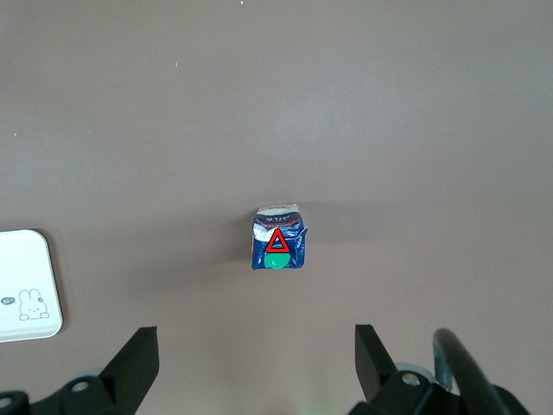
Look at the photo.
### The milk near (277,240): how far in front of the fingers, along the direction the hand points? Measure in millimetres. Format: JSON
{"estimate_mm": 276}

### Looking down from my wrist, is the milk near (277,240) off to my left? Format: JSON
{"estimate": false}

